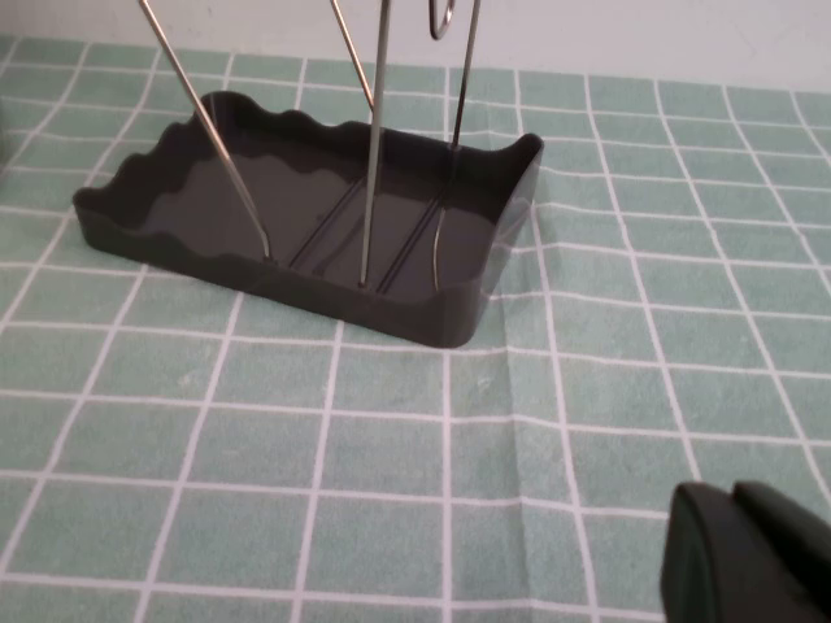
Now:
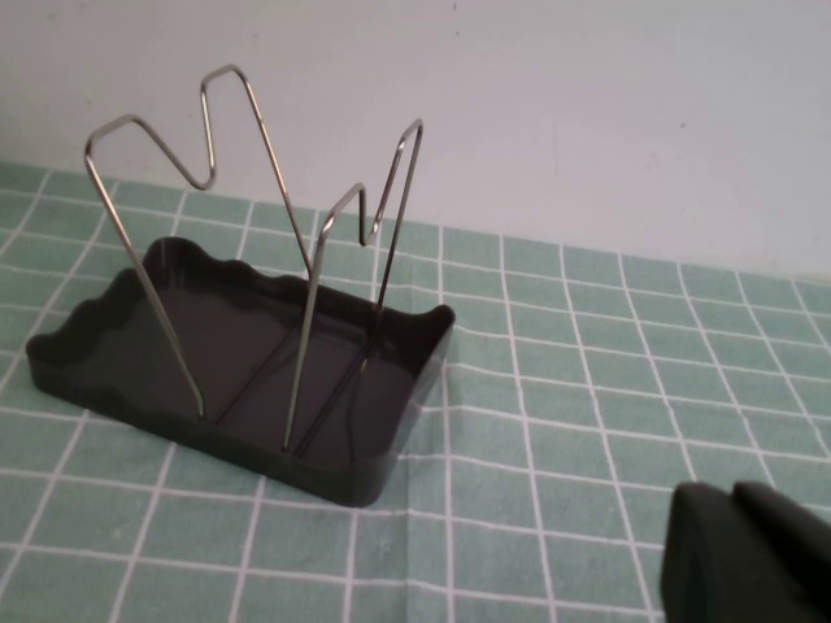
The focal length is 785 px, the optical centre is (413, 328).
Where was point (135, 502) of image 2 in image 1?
[204, 350]
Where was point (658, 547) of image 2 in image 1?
[806, 375]
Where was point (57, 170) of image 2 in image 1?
[97, 42]
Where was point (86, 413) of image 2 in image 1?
[144, 268]
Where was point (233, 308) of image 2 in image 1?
[293, 162]
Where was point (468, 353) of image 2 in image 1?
[558, 193]
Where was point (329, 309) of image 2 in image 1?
[397, 156]
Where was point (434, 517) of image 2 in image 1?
[537, 353]
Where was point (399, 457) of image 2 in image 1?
[490, 298]
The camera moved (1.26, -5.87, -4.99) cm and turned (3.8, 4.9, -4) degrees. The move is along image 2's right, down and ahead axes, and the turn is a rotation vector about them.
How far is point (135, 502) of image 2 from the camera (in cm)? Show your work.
Same point in image 1: (204, 350)
Lens distortion: small
Without the rotation = (204, 350) rotated by (-3.8, -4.9, 4) degrees = (126, 386)
Shift in y = 386 - 502 = -116 px
Pixels from centre = 386 - 328 = 58 px
Depth = (focal length * move down - pixels from centre * move ahead) / shift = (785 * (-5.87) - 58 * (-4.99)) / (-116) = (-4607.95 - (-289.42)) / (-116) = -4318.53 / (-116) = 37.2 cm
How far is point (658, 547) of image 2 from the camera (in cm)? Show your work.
Same point in image 1: (806, 375)
Lens distortion: small
Without the rotation = (806, 375) rotated by (-3.8, -4.9, 4) degrees = (722, 449)
Shift in y = 449 - 547 = -98 px
Pixels from centre = 449 - 328 = 121 px
Depth = (focal length * move down - pixels from centre * move ahead) / shift = (785 * (-5.87) - 121 * (-4.99)) / (-98) = (-4607.95 - (-603.79)) / (-98) = -4004.16 / (-98) = 40.9 cm
